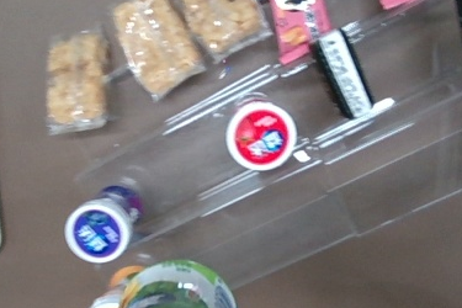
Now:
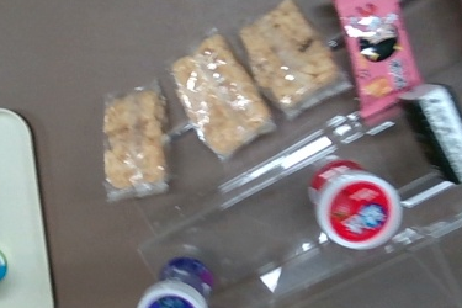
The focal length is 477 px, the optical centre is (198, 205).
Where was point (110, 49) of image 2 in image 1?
out of view
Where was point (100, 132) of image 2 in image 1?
[45, 71]
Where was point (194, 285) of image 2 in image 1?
[120, 205]
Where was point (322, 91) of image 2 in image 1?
[247, 38]
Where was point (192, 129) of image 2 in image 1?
[130, 70]
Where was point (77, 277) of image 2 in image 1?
[23, 211]
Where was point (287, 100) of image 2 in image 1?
[215, 45]
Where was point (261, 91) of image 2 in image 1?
[193, 37]
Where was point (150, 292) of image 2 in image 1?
[79, 208]
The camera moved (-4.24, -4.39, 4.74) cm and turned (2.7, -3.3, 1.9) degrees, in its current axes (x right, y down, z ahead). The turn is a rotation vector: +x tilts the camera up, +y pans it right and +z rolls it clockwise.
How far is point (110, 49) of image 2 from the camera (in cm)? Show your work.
Match in image 1: out of view, so can't triangulate
Estimated depth ≈ 50.4 cm
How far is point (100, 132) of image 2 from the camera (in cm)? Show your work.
Match in image 1: (45, 71)
Lens distortion: small
Corrected for the turn = (45, 71) rotated by (-2.7, 3.3, -1.9) degrees = (73, 101)
Disparity in y = 101 − 132 = -31 px
Pixels from centre = 101 − 205 = -104 px
Depth = (focal length × move down − pixels from centre × move ahead) ÷ disparity = (477 × (-4.39) − (-104) × 4.74) ÷ (-31) = (-2094.03 − (-492.96)) ÷ (-31) = -1601.07 ÷ (-31) = 51.6 cm
